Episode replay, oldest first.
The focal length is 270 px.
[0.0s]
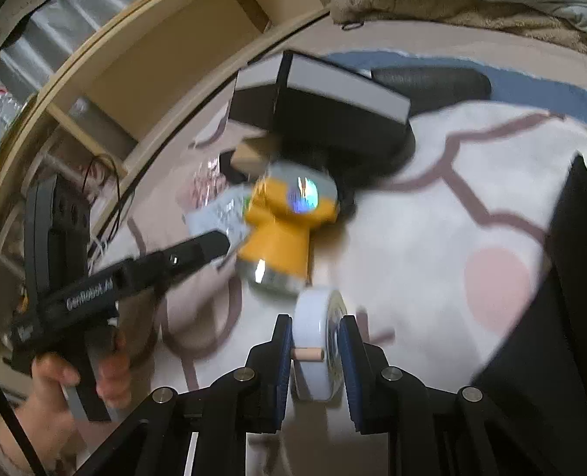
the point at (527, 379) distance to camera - 6.2 centimeters
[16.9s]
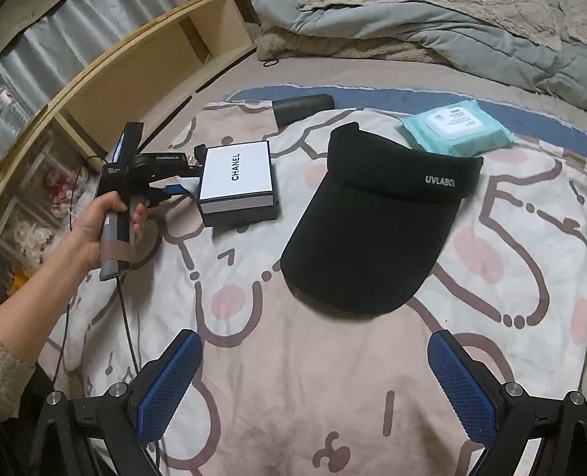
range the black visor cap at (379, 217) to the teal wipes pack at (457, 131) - 17.2 centimeters
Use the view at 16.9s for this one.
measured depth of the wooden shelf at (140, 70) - 71.8 centimeters
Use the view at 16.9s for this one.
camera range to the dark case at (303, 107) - 41.6 centimeters
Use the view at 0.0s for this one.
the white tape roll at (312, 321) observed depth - 10.7 centimeters
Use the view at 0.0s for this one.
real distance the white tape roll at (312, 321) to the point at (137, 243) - 26.9 centimeters
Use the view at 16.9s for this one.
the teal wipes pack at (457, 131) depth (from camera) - 26.1 centimeters
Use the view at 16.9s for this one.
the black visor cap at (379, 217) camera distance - 22.1 centimeters
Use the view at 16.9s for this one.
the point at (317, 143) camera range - 38.1 centimeters
